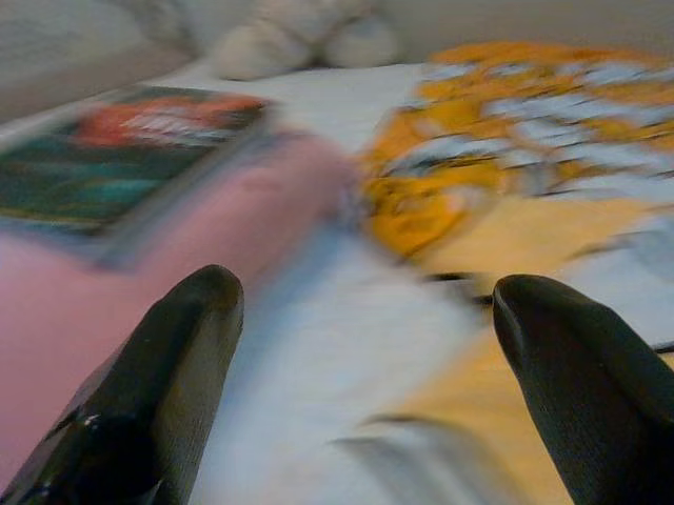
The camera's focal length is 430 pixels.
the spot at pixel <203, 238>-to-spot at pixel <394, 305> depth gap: 5.9 cm
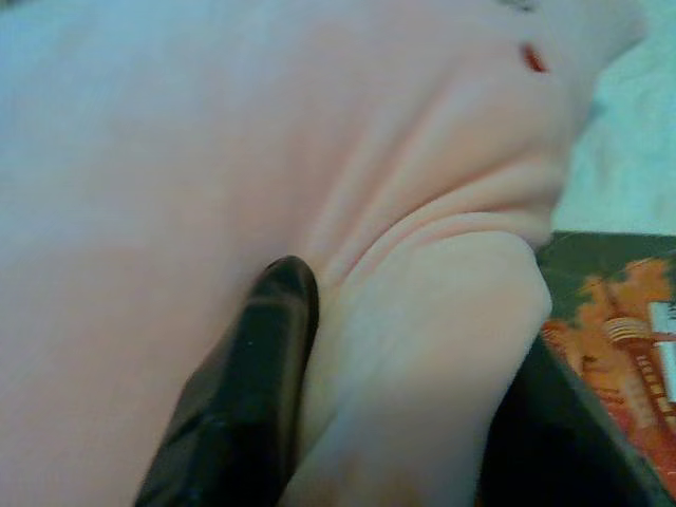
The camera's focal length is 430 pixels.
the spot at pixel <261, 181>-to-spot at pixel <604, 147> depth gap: 14.9 cm
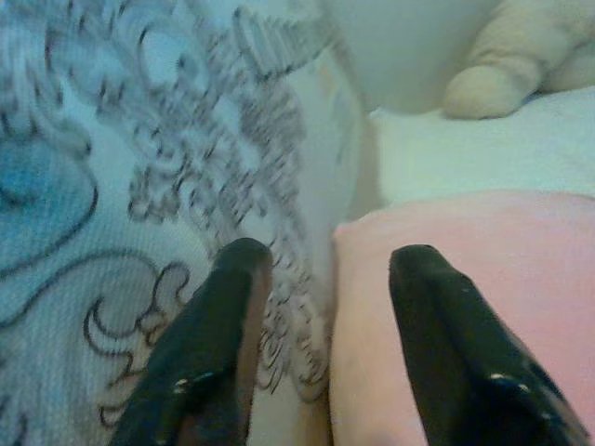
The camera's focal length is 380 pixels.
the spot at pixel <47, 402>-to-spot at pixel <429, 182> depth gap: 56.2 cm
